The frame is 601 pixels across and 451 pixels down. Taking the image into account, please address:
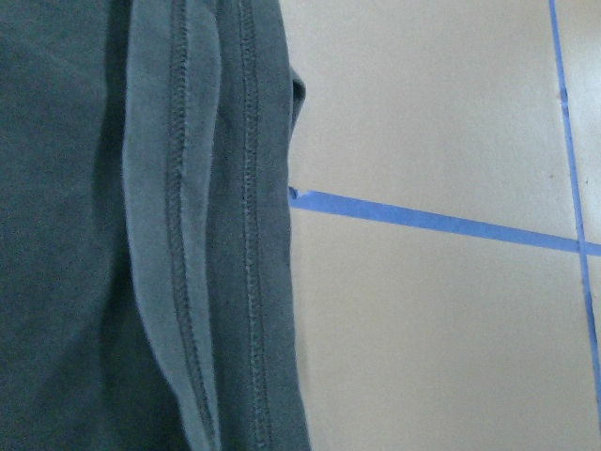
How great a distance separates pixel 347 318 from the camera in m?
0.21

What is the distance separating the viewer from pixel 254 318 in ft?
0.55

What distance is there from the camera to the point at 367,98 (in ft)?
0.78

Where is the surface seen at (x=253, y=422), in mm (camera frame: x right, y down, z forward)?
(-18, 74, 161)

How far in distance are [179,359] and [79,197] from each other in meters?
0.07

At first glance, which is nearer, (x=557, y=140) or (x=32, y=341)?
(x=32, y=341)

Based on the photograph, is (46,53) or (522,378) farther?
(522,378)

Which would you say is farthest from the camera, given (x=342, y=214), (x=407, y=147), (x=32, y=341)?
(x=407, y=147)

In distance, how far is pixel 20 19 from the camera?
0.15m

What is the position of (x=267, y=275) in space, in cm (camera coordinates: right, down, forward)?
(-1.4, 2.1, 17.5)

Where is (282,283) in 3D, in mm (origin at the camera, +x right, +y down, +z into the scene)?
(-8, 24, 178)

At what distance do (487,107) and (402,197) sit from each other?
0.383 feet

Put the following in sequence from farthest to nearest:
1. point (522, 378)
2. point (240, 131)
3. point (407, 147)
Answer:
point (522, 378) > point (407, 147) > point (240, 131)

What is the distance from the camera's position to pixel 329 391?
0.636ft

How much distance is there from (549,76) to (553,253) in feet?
0.50

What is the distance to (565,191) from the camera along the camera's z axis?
1.122 ft

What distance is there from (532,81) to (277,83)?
0.824 ft

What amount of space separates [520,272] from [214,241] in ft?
0.72

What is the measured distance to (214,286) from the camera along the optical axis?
164mm

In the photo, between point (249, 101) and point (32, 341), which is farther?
point (249, 101)

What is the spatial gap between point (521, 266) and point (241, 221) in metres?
0.21

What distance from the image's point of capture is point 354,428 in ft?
0.65

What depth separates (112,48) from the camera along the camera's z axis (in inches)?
6.36
